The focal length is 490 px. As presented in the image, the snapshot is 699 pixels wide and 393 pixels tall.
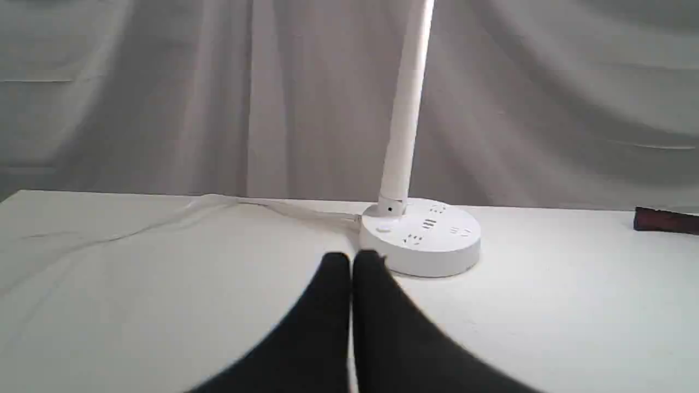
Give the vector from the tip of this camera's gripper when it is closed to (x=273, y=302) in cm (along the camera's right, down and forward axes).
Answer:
(-7.1, 10.4, 36.7)

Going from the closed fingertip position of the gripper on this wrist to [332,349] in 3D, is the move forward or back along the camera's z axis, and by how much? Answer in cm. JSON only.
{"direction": "back", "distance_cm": 4.8}

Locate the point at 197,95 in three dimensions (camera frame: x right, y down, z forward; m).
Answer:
(-0.420, -0.206, 1.412)

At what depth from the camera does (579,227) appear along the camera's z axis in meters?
0.670

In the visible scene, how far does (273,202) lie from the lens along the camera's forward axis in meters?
0.706

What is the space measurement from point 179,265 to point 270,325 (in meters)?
0.148

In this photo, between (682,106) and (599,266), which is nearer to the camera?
(599,266)

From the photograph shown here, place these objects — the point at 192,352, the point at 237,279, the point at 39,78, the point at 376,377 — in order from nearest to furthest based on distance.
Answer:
the point at 376,377 < the point at 192,352 < the point at 237,279 < the point at 39,78

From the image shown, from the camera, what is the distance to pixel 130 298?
48.5 centimetres

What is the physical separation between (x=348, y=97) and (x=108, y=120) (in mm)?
706

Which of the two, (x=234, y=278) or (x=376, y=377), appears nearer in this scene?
(x=376, y=377)

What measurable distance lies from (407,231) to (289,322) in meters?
0.502

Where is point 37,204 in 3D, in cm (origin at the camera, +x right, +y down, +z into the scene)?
(-41.4, 5.1, 67.1)

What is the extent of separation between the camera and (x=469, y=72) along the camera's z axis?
60.06 inches

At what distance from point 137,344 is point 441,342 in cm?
41.9

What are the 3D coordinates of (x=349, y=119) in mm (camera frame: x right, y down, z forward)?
(15, -141, 1435)

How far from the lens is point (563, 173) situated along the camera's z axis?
5.218 ft

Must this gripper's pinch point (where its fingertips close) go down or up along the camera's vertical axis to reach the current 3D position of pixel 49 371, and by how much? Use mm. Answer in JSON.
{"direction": "down", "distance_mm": 133}

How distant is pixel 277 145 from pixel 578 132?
93.5 cm

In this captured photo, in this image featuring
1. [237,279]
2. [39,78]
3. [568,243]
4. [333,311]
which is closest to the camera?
[333,311]

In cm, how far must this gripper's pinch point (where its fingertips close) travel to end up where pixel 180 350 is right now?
35.5

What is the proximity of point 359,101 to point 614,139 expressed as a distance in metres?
0.809

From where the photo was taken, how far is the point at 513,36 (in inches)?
58.76

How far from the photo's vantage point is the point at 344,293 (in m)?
0.094

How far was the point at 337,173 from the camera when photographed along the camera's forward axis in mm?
1468

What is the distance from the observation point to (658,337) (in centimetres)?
46.1

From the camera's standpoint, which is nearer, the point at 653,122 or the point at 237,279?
the point at 237,279
